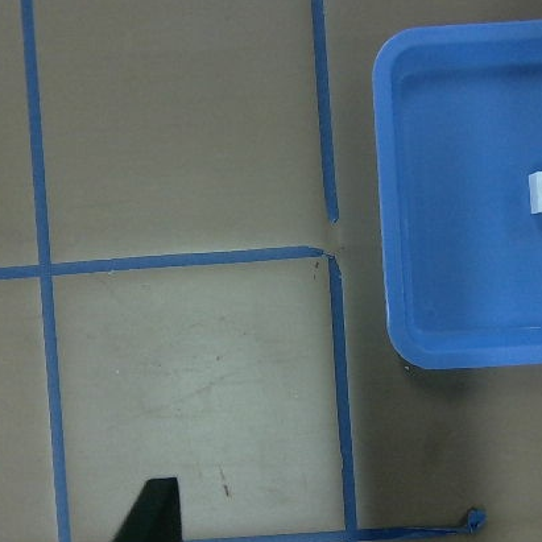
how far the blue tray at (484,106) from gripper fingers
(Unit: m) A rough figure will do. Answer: 0.41
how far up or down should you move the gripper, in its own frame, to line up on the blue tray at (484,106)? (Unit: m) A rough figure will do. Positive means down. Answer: -0.15
